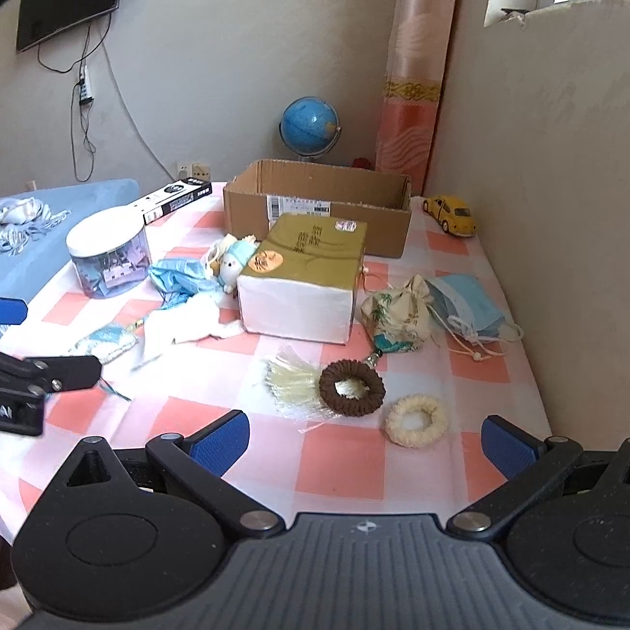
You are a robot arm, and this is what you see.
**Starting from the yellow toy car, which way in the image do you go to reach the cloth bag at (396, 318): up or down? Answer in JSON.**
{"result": "down"}

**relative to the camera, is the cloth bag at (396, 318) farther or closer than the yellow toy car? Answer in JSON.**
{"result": "closer"}

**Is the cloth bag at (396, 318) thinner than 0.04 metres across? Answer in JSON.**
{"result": false}

